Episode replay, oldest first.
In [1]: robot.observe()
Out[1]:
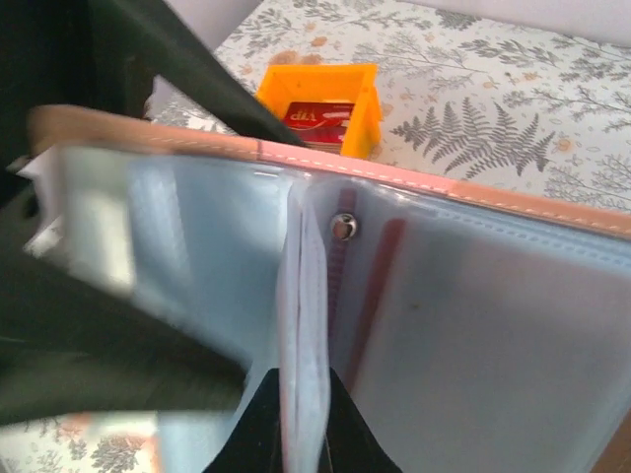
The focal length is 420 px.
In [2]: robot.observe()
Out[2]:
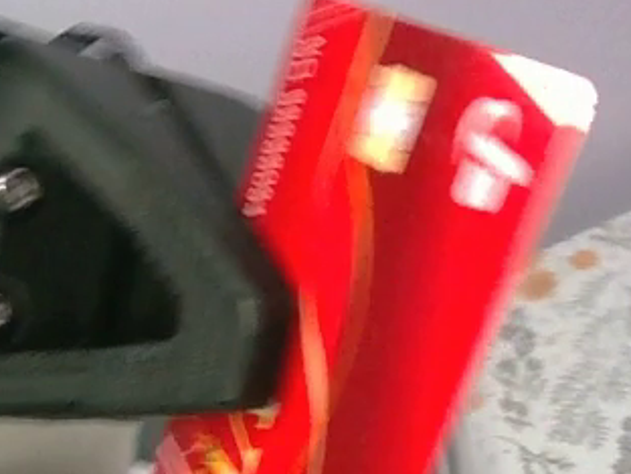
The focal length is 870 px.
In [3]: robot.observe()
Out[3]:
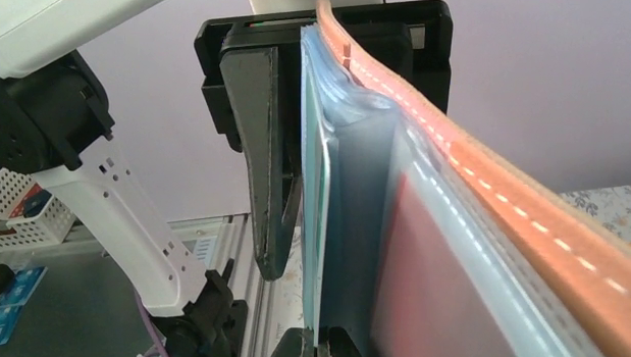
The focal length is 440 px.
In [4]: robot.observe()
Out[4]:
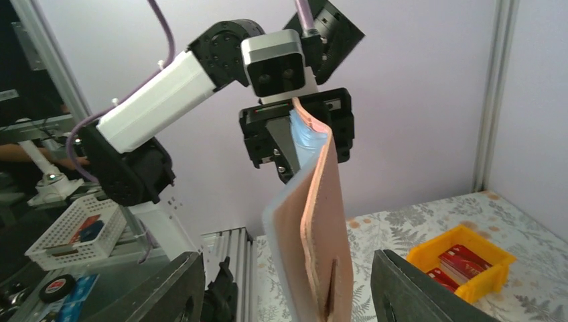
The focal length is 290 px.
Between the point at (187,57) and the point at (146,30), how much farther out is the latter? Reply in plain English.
The point at (146,30) is farther from the camera than the point at (187,57) by 30.5 centimeters.
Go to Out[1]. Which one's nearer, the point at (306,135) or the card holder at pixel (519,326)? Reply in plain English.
The point at (306,135) and the card holder at pixel (519,326) differ in depth, and the closer of them is the card holder at pixel (519,326).
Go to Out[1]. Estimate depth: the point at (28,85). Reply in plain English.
The camera depth at the point at (28,85) is 10.4 centimeters.
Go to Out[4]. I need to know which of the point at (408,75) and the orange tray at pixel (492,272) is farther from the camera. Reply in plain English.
Of the point at (408,75) and the orange tray at pixel (492,272), the one with the larger depth is the point at (408,75).
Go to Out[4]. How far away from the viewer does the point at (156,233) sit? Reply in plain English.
The point at (156,233) is at a depth of 46.0 centimeters.
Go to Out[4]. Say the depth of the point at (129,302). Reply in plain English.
The z-distance from the camera to the point at (129,302) is 6.1 centimeters.
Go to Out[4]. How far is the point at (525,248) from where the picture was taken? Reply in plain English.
The camera's distance to the point at (525,248) comes out to 64.2 centimeters.
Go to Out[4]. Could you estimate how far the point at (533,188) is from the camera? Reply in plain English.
From the look of it, the point at (533,188) is 69.8 centimeters from the camera.
